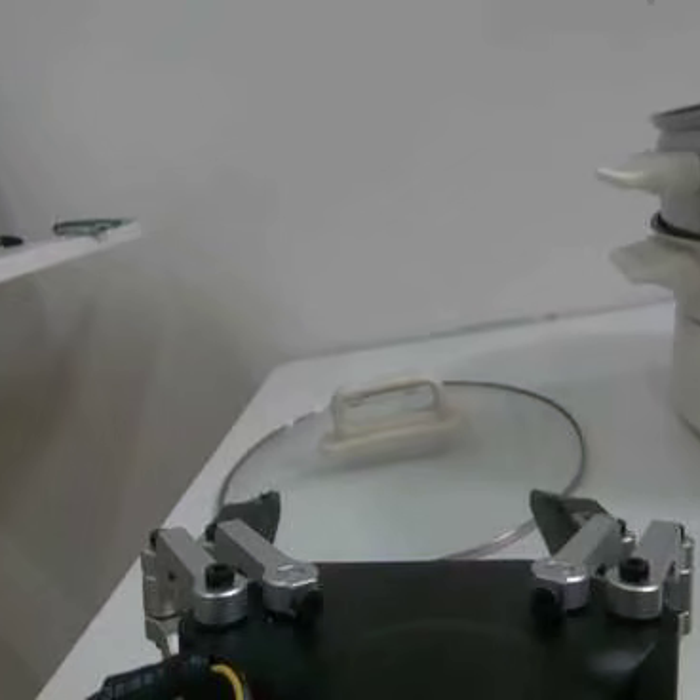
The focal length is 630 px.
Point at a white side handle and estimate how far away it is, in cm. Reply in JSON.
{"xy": [659, 172], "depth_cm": 36.8}
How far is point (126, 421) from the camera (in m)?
0.882
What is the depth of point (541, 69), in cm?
67.8
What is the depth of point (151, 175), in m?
0.769
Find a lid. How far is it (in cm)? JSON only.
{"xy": [404, 472], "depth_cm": 48.0}
